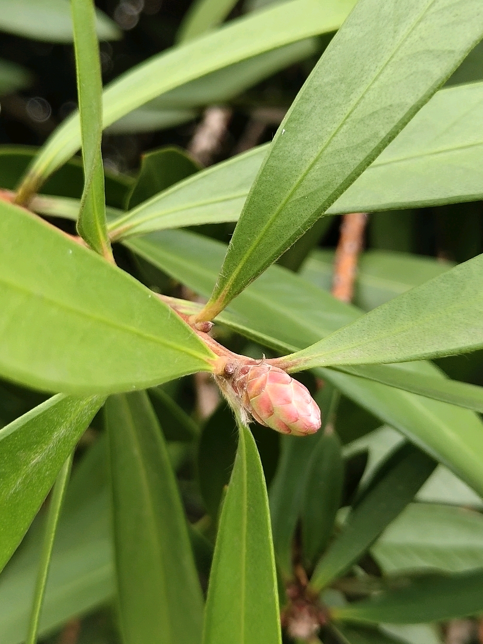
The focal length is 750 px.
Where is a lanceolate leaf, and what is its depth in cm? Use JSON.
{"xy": [195, 198], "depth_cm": 9.3}
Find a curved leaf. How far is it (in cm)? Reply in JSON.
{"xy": [374, 511], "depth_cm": 10.2}
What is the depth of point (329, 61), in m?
0.072
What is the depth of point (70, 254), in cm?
6.1
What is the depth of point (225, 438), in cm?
11.0
